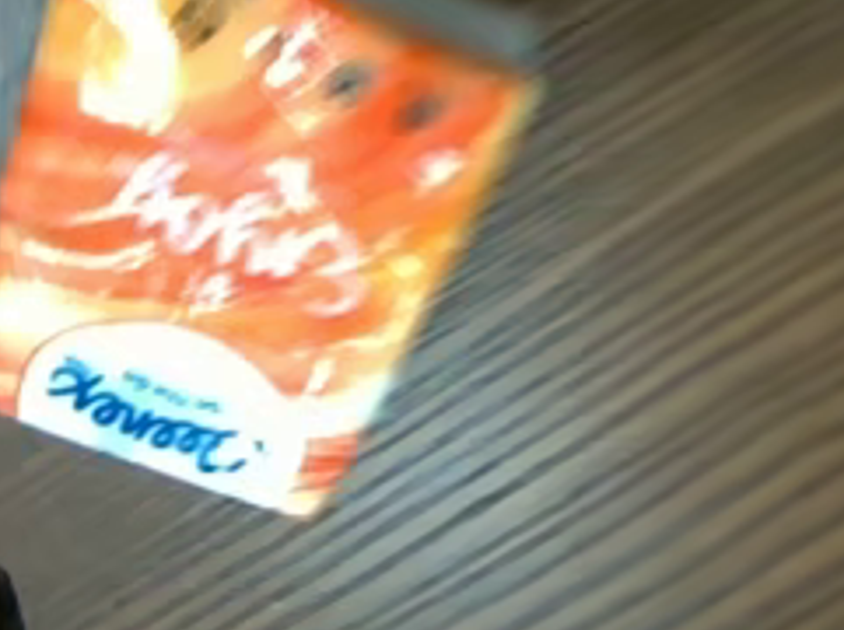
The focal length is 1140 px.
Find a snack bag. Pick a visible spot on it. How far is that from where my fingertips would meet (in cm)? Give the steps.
Where the fingertips would meet: pixel (568, 621), depth ~ 9.5 cm
Snack bag: pixel (281, 96), depth ~ 12.4 cm
Ahead = object depth - fingertip depth = 12.4 - 9.5 = 2.9 cm
Right of the fingertips ~ -3.1 cm
Down from the fingertips ~ -4.7 cm
Distance = sqrt(ahead**2 + right**2 + down**2) = sqrt(2.9**2 + (-3.1)**2 + (-4.7)**2) = 6.3 cm
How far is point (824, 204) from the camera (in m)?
0.166
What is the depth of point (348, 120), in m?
0.125
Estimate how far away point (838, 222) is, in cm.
16.7
